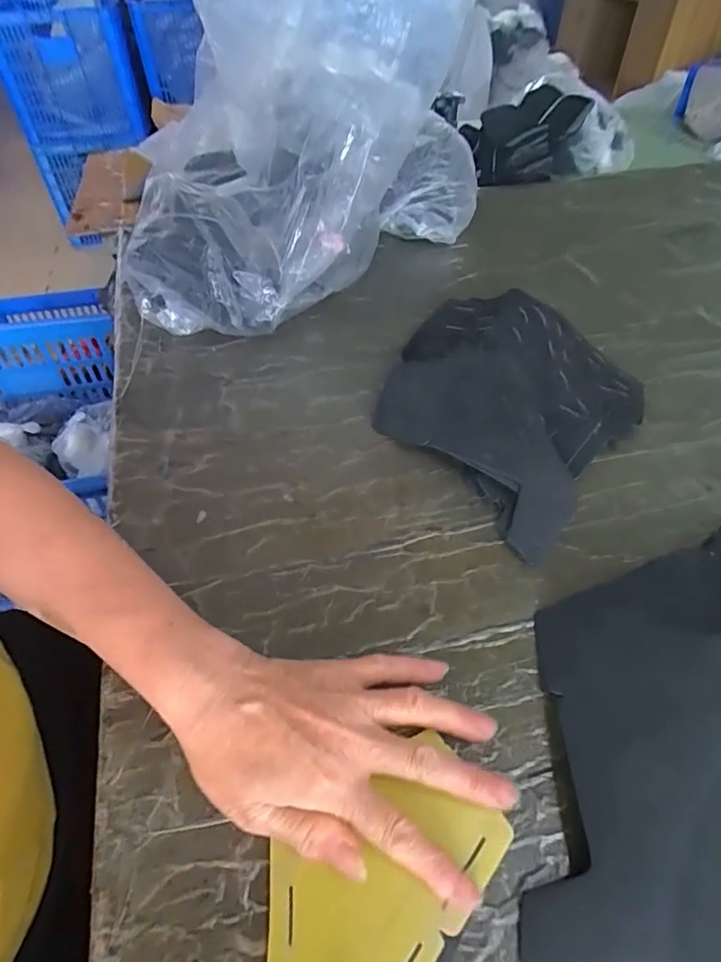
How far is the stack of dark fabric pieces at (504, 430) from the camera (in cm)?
45.4
